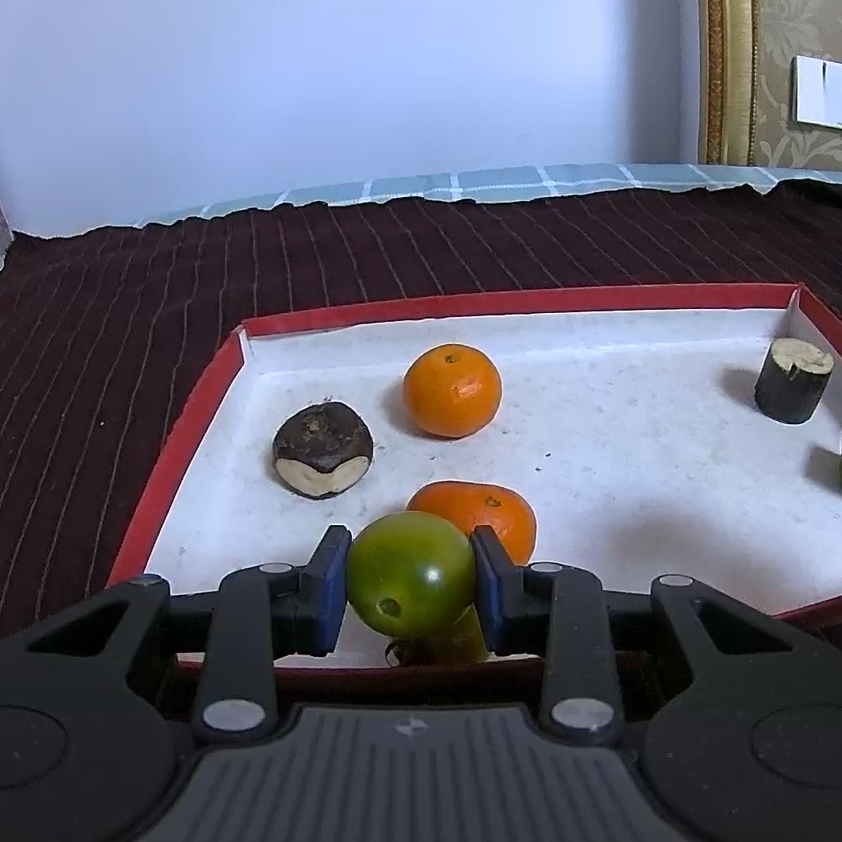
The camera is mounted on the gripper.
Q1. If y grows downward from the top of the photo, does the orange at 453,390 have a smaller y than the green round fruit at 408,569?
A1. yes

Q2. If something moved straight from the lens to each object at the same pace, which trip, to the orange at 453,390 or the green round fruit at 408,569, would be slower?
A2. the orange

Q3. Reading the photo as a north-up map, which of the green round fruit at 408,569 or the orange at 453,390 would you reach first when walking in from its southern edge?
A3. the green round fruit

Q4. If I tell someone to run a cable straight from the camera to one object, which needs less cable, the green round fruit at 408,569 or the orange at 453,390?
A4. the green round fruit

